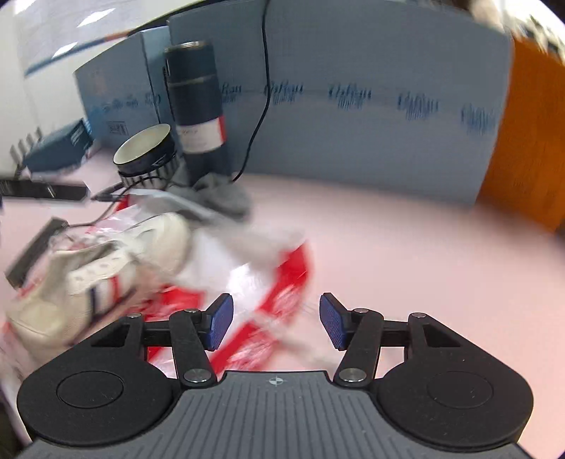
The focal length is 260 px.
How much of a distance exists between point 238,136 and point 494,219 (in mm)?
434

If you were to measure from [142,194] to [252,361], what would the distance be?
28.2cm

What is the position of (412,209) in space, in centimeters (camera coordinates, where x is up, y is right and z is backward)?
(3.8, 19.9, -33.9)

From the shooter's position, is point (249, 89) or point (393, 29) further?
point (249, 89)

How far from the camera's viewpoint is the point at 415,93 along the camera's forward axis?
0.256 m

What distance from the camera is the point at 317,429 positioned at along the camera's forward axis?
0.131 ft

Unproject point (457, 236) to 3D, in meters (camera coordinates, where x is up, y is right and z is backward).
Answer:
(0.000, 0.248, -0.293)

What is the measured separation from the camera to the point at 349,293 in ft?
0.823

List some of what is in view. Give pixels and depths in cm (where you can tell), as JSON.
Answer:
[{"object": "red-and-white plastic bag", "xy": [279, 279], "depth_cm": 25.5}, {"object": "white shoe", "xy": [99, 275], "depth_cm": 19.7}, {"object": "blurred white lace strand", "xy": [304, 348]}, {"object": "grey cloth", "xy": [219, 198], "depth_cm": 30.7}]

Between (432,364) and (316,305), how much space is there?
0.637 ft

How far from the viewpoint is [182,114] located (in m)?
0.295

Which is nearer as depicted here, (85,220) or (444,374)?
(444,374)

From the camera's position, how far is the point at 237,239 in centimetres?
29.2

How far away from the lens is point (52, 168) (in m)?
0.547

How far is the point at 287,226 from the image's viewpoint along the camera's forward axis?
331mm

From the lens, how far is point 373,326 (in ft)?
0.263

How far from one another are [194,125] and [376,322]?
0.309 metres

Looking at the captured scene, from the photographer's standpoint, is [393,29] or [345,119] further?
[345,119]
